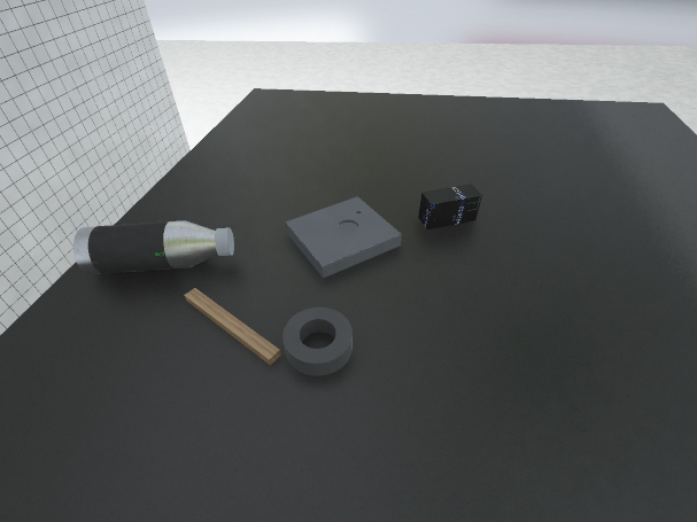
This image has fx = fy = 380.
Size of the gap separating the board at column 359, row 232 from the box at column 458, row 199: 4.4cm
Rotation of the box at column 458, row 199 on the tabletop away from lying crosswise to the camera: 16 deg
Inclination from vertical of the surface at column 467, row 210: 0 deg
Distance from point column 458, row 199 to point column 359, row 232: 12.0cm
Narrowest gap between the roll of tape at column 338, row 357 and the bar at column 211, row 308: 0.4cm
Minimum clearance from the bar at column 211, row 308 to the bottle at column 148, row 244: 3.0cm
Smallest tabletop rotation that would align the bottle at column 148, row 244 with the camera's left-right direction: 5 deg
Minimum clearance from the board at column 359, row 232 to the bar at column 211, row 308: 9.7cm
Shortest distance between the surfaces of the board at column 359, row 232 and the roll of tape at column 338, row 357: 5.7cm
